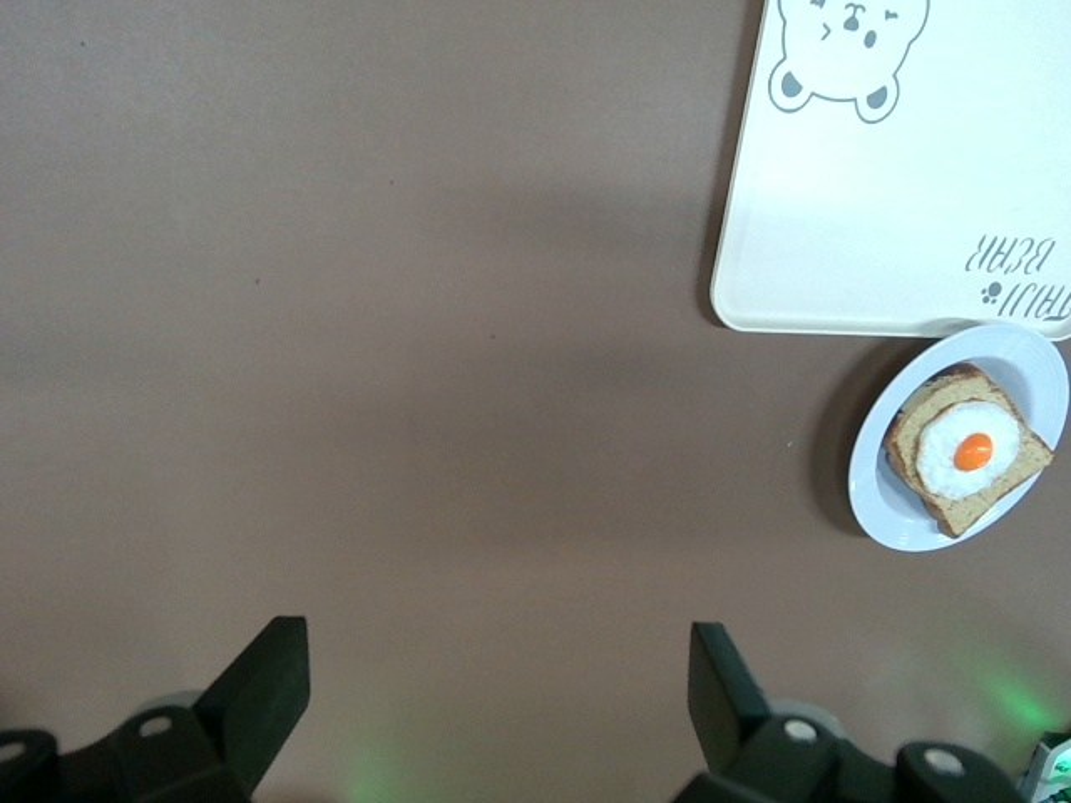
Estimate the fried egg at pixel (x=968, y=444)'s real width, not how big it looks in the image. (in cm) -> 9.0
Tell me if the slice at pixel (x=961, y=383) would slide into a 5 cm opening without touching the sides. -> no
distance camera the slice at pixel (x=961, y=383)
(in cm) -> 53.7
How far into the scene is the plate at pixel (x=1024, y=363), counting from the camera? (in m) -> 0.543
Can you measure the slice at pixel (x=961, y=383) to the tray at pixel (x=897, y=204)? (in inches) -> 6.4
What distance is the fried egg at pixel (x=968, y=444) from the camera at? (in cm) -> 54.8
